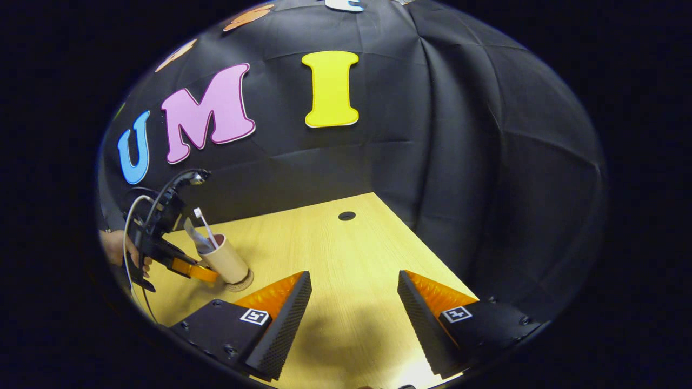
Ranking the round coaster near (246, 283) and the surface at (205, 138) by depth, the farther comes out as the surface at (205, 138).
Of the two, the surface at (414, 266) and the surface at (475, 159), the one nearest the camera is the surface at (414, 266).
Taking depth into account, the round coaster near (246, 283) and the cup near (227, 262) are 7.7 centimeters apart.
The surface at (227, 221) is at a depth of 58.2 centimeters.
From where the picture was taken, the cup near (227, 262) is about 26.5 centimeters away.
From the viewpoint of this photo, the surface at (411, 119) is 51.3 centimeters away.
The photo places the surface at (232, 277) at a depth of 27.4 centimeters.
